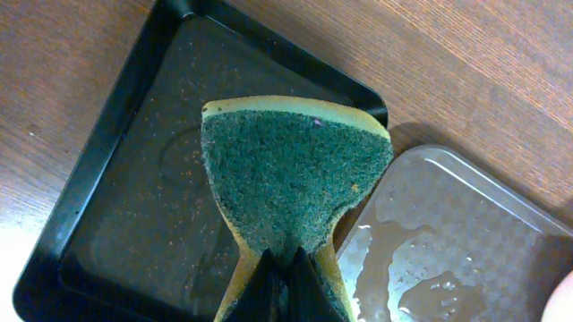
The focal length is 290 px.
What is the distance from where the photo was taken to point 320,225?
0.285ft

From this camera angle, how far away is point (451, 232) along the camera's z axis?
29.0 cm

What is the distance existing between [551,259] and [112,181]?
445 millimetres

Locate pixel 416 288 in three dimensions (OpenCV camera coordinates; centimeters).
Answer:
(13.1, 12.9, 29.4)

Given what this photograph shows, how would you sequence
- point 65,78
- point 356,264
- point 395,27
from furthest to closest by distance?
point 356,264 > point 395,27 > point 65,78

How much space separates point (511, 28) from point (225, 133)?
0.326 m

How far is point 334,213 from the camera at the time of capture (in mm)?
87

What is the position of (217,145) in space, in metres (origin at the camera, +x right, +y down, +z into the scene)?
(-0.020, -0.005, 0.083)

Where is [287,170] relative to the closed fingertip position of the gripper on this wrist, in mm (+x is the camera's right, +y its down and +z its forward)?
(1, -31, -12)

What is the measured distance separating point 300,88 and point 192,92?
9.2 cm

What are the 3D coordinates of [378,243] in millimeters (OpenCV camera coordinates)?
(88, 80, 281)

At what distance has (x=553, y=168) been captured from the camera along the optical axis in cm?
29.9

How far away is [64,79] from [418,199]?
32.6cm

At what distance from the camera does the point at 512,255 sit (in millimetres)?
303

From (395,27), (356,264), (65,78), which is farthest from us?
(356,264)

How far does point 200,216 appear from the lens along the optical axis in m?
0.256

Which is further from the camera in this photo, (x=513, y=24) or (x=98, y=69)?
(x=513, y=24)

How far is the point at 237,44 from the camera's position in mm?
242

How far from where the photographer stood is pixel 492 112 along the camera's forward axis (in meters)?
0.282

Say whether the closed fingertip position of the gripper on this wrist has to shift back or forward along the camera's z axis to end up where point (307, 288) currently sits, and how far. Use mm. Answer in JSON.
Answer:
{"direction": "back", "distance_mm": 25}

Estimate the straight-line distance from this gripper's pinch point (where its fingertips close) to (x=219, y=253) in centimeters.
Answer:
18.5

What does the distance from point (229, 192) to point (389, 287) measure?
26.3 centimetres

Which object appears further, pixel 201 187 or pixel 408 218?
pixel 408 218

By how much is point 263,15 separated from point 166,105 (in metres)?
0.110

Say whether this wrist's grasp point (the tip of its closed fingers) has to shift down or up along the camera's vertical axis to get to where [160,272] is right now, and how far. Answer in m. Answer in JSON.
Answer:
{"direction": "down", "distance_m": 0.065}

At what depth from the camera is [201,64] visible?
0.240 metres

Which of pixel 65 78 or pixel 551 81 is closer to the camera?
pixel 65 78
